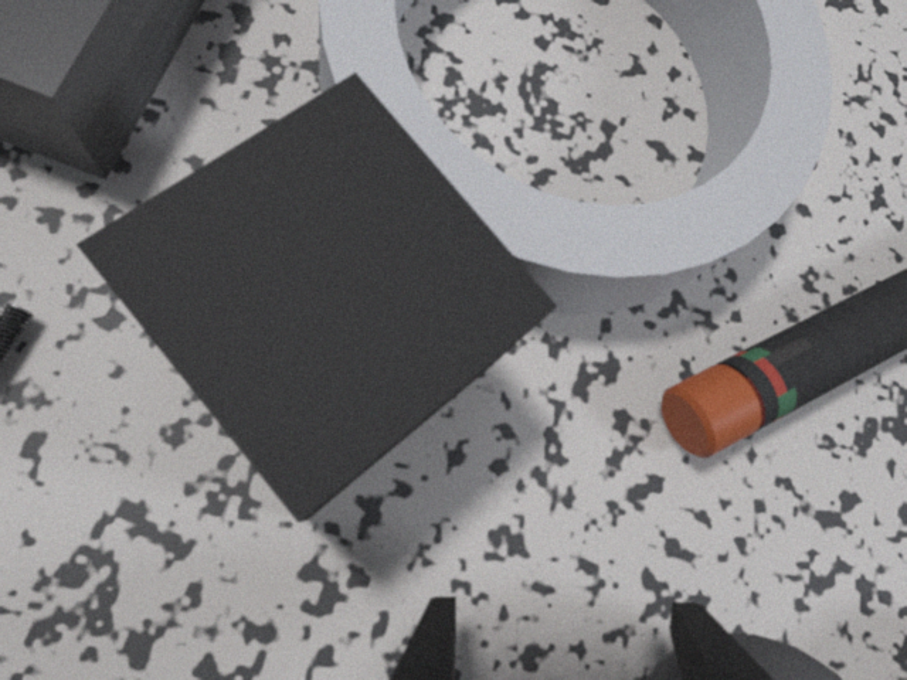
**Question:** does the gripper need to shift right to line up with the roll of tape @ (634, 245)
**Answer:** yep

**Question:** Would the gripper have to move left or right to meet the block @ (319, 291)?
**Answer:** left

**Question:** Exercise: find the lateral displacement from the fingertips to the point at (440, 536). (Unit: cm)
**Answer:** left: 2.0 cm

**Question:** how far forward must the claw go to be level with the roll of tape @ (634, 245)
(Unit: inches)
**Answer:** around 1.5 in

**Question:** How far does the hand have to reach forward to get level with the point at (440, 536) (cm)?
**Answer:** around 2.4 cm

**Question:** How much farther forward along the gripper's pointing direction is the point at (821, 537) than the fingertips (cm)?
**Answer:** around 3.8 cm

